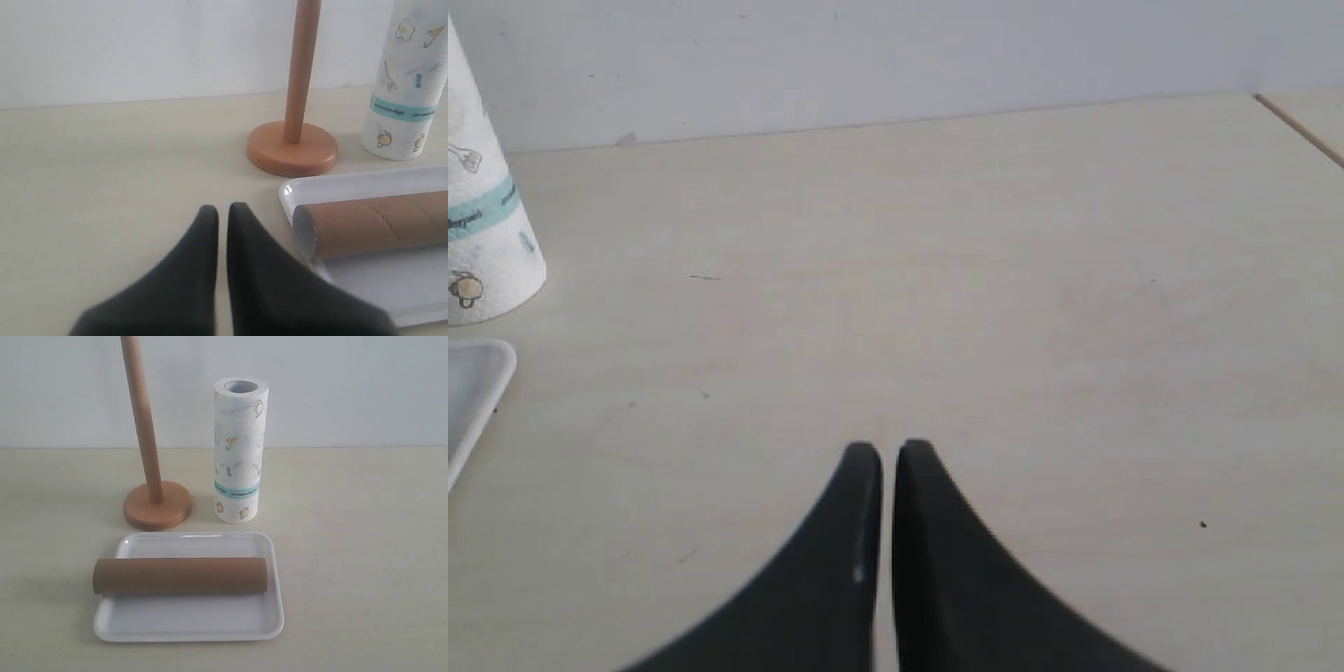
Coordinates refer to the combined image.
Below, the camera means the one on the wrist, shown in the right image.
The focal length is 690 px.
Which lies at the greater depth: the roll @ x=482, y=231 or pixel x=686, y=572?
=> roll @ x=482, y=231
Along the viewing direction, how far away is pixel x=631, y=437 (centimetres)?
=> 35.7
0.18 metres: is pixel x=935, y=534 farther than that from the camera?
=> no
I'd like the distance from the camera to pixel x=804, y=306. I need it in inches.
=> 17.2
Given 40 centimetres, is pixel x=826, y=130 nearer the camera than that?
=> no
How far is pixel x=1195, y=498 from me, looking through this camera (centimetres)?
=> 30.4
